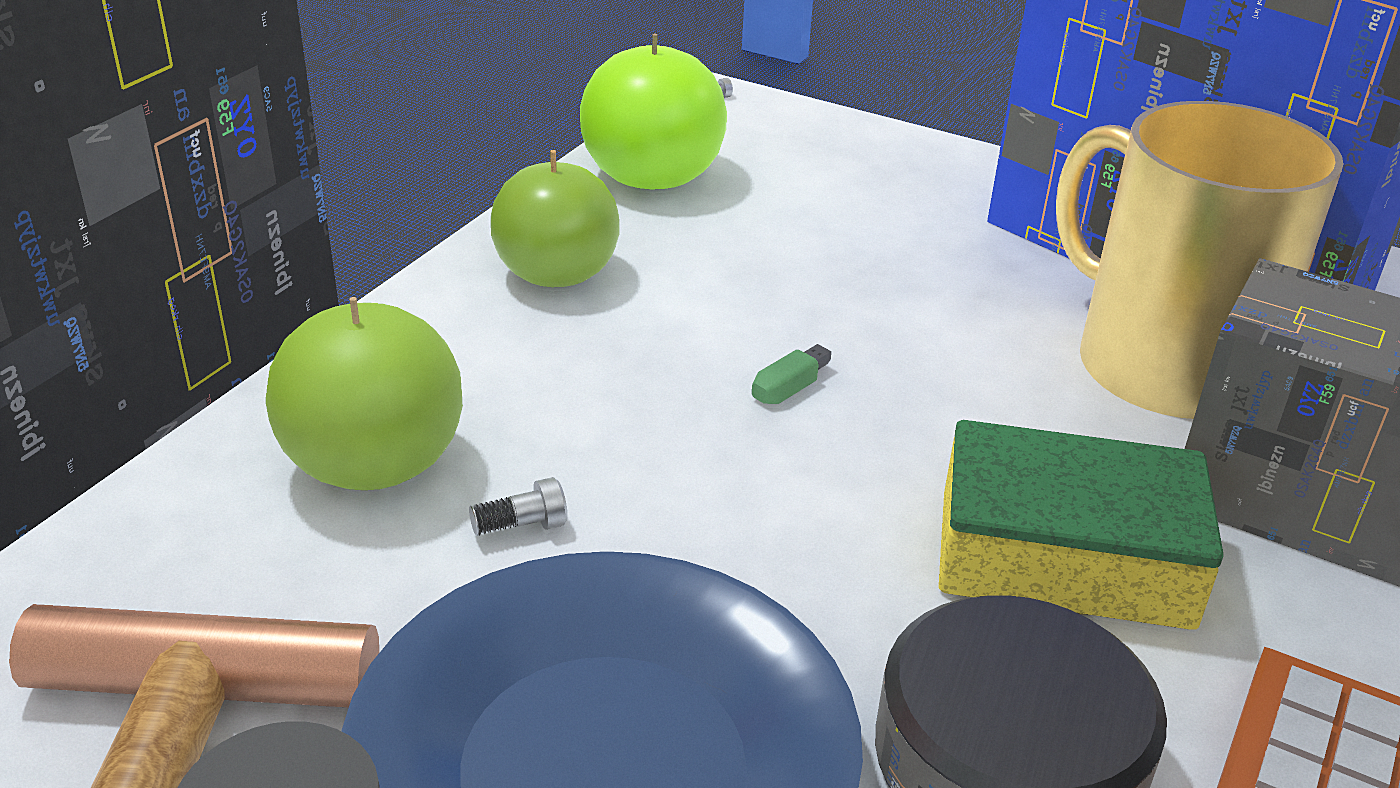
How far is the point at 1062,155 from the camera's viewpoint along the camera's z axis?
26.80 inches

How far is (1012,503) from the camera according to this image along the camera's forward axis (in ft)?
1.618

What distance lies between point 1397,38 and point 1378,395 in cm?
15.8

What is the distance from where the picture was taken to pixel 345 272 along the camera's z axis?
7.784 feet

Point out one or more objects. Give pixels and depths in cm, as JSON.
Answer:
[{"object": "can", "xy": [1016, 701], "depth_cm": 42.2}, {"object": "hammer", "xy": [183, 674], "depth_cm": 43.2}]

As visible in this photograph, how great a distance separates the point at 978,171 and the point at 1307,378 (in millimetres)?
310

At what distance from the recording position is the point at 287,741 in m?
0.216

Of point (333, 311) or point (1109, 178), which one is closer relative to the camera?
point (333, 311)

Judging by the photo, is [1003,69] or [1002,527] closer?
[1002,527]

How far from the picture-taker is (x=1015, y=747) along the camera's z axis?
16.06 inches

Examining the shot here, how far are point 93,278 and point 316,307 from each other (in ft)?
0.774

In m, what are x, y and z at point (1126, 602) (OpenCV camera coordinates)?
(0.149, 0.073, 0.493)

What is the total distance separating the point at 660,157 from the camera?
70.7 cm

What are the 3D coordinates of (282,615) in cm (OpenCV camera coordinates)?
(-14.5, 7.7, 48.8)

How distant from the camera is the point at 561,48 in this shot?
3168 mm

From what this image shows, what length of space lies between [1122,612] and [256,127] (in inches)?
30.15

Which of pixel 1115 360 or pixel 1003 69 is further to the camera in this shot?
pixel 1003 69

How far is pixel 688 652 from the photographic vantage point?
471 mm
